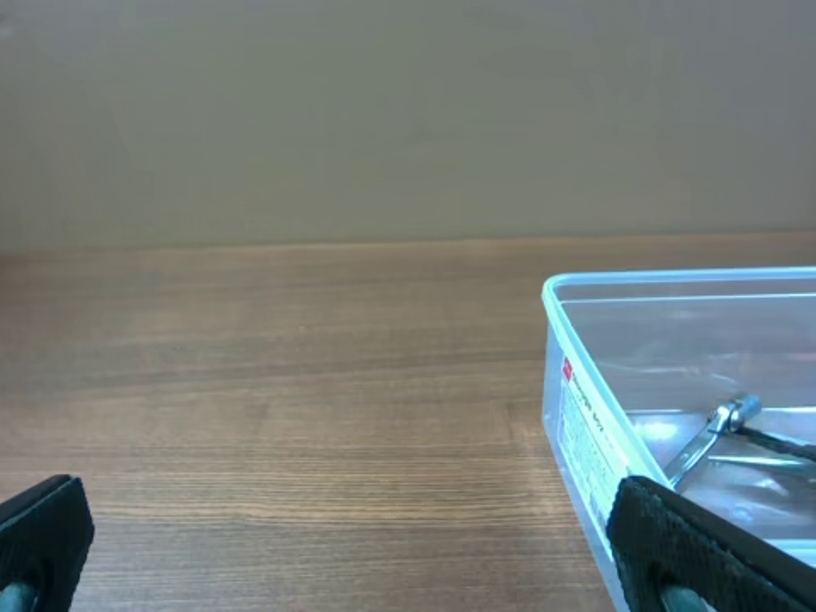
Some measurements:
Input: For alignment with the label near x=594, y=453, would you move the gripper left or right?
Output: That's right.
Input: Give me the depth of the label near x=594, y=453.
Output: 25.1 centimeters, roughly.
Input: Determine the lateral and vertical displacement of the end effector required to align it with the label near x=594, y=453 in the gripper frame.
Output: Move the gripper 11.0 centimeters to the right and 9.8 centimeters down.
